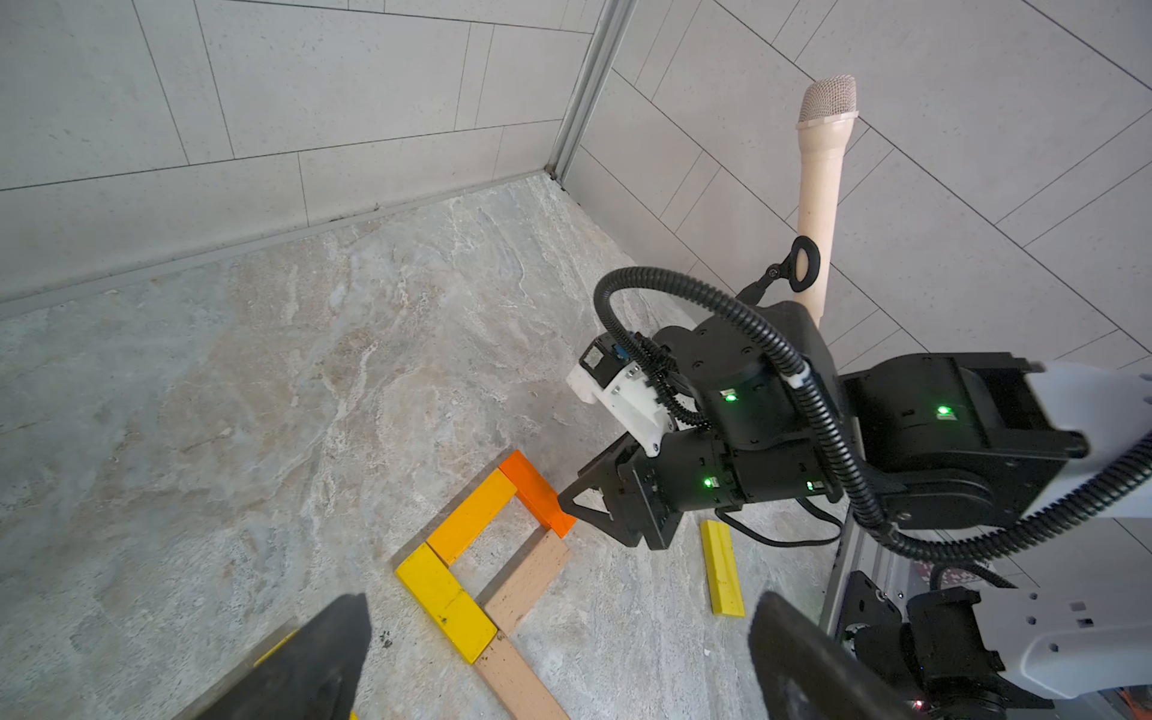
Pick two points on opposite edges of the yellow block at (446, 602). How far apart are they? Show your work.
Physical size ≈ 8.9 cm
Endpoints: (409, 556), (484, 648)
Size in the image = √((484 − 409)² + (648 − 556)²) = 119 px
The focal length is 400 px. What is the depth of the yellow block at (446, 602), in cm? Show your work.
Depth = focal length × physical size / size in the image = 400 × 8.9 / 119 = 29.9 cm
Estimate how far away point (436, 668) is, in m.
0.303
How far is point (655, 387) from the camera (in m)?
0.298
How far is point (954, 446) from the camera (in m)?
0.194
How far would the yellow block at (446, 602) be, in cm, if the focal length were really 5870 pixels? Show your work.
Depth = focal length × physical size / size in the image = 5870 × 8.9 / 119 = 439.0 cm
